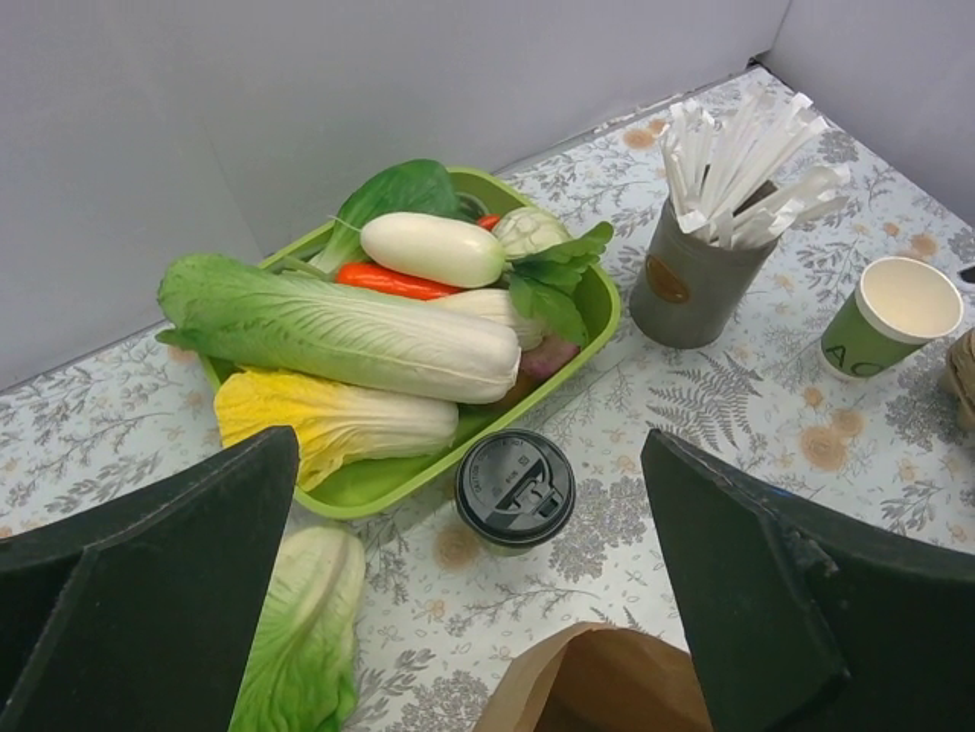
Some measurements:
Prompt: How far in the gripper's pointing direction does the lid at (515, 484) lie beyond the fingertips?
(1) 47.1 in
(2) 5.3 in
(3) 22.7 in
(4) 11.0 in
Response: (2) 5.3 in

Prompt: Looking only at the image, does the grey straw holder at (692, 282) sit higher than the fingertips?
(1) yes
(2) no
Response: (1) yes

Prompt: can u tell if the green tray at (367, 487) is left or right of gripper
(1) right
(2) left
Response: (2) left

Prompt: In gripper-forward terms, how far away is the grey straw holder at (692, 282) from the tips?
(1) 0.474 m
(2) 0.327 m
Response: (2) 0.327 m

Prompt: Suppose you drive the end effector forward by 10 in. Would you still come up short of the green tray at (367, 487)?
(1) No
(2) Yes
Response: (1) No

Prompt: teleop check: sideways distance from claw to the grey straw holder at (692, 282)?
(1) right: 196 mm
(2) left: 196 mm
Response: (1) right: 196 mm

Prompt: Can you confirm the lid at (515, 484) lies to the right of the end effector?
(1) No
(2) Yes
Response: (2) Yes

